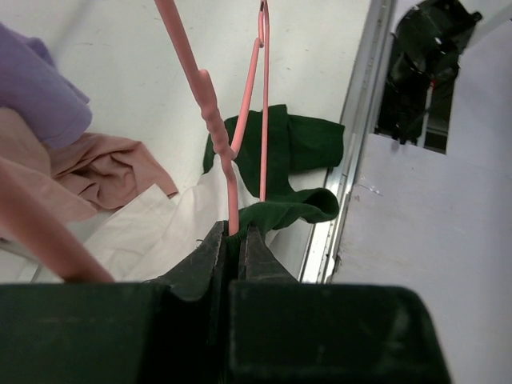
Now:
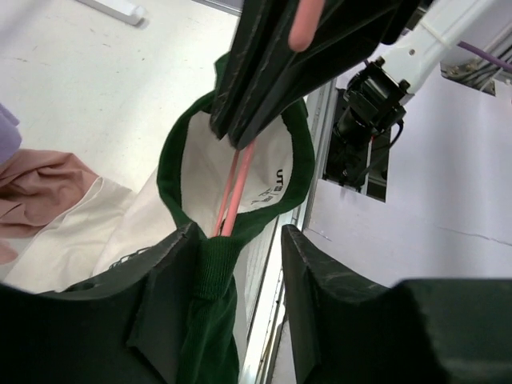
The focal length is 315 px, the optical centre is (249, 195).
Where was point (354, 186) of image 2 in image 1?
[408, 139]
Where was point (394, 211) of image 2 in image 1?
[456, 163]
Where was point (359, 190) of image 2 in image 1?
[415, 143]
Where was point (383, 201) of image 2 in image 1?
[443, 152]
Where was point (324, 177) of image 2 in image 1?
[376, 131]
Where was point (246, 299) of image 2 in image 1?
[294, 252]
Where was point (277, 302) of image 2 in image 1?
[327, 255]
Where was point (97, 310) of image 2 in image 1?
on the gripper
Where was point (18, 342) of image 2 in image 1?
on the gripper
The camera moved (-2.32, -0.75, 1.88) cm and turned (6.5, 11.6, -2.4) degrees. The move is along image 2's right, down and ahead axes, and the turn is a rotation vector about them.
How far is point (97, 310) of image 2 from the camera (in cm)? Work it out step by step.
In image 1: it moves with the camera, so can't triangulate
Depth ≈ 5.5 cm
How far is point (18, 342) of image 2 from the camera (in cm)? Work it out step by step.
In image 1: it moves with the camera, so can't triangulate
Depth ≈ 4.2 cm
